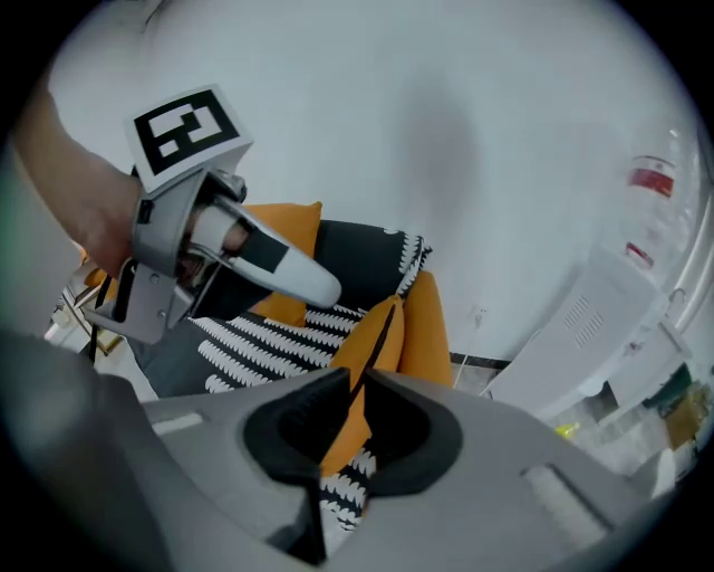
From the lens, point 301,194 is about 55cm away.
From the look of it, point 324,203 is 55cm from the camera.
From the viewpoint of this photo, point 479,291 is 56cm away.
Seen from the camera, point 339,335 lies further off than point 238,216 by about 41cm.
